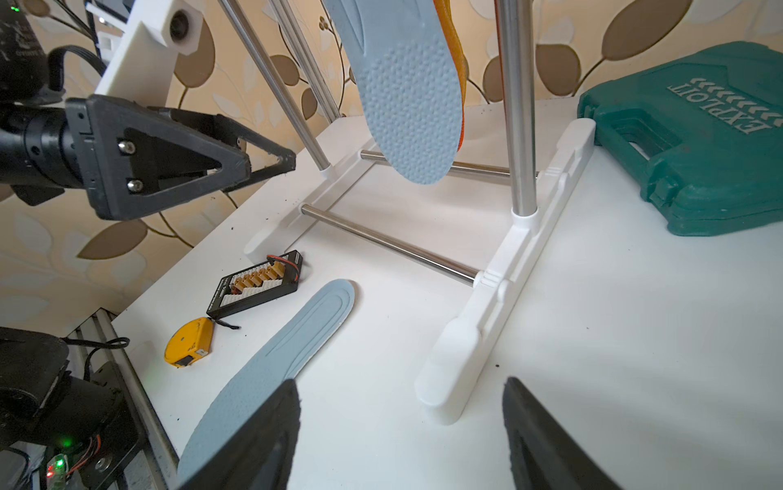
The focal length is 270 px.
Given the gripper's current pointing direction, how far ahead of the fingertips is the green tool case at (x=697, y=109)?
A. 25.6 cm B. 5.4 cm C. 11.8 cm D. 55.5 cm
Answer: A. 25.6 cm
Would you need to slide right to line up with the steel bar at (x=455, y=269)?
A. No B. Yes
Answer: B. Yes
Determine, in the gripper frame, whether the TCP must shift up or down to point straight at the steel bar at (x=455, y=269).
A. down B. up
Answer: A. down
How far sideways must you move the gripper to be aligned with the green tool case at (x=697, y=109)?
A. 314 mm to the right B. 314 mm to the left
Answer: A. 314 mm to the right
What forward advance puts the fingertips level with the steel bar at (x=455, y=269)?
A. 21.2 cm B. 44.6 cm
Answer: A. 21.2 cm
